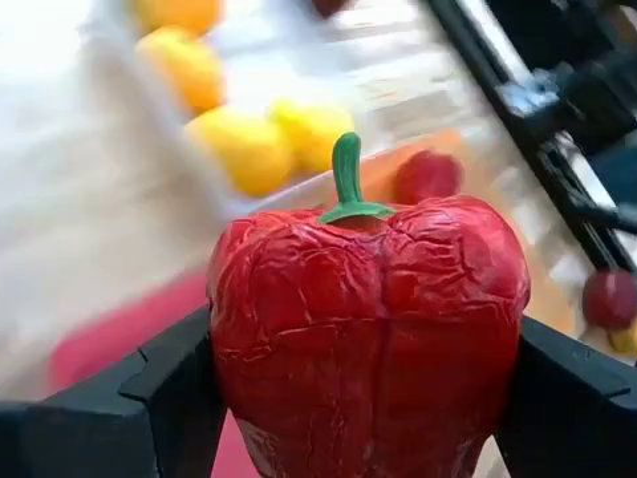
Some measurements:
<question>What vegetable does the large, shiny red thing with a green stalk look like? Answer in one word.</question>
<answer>Pepper</answer>
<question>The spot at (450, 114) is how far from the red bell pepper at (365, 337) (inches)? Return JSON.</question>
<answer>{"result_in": 24}</answer>
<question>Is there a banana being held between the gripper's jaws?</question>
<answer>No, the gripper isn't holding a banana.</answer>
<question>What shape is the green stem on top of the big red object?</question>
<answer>Thin and slightly curved</answer>
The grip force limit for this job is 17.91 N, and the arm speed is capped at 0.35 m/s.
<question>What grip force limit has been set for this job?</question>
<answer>The grip force limit is set to 17.91 N.</answer>
